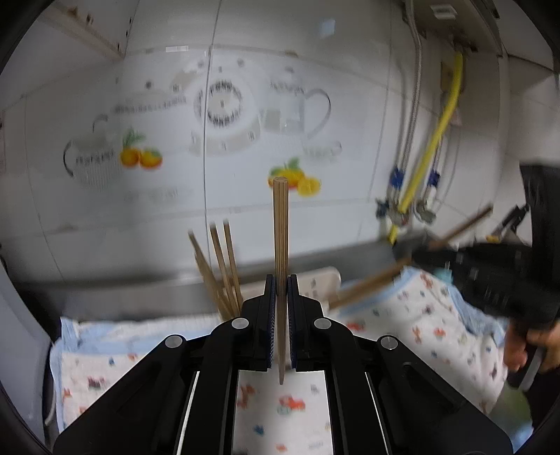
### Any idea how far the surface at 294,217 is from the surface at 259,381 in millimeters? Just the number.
299

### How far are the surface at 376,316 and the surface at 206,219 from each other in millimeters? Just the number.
415

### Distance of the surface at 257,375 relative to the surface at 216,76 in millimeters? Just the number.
462

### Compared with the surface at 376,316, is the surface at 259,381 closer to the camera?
Yep

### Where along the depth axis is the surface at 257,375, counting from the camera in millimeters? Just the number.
300

